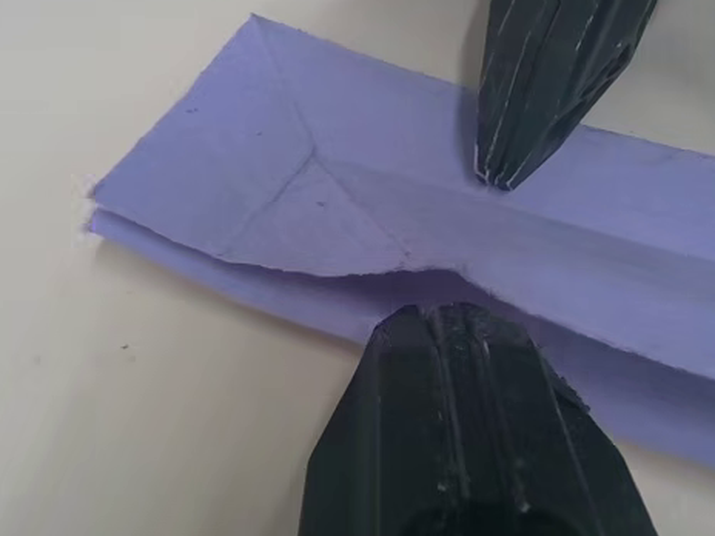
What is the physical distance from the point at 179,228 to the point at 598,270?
0.244ft

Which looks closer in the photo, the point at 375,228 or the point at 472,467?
the point at 472,467

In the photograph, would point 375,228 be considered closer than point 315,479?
No

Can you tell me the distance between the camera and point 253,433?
0.095 meters

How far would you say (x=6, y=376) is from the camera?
0.102 m

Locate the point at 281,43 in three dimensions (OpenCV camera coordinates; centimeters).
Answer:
(-1.7, -5.1, 14.0)

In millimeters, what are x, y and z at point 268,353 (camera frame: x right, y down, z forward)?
(-14, 14, 100)

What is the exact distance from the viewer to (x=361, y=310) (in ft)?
0.336

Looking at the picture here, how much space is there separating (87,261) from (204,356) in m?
0.029

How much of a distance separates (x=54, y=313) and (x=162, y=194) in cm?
2.7

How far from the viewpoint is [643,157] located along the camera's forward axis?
128 millimetres

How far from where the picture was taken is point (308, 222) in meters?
0.111

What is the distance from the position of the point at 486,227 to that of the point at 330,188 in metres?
0.031

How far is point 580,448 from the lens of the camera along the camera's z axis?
0.203 feet

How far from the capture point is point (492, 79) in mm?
118

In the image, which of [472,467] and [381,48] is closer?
[472,467]

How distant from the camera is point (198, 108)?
12.6cm

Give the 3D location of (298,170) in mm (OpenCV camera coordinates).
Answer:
(-11, -19, 121)

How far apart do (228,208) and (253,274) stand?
1.4cm

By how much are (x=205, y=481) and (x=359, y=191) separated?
5.9 centimetres

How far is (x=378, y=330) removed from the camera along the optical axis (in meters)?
0.081
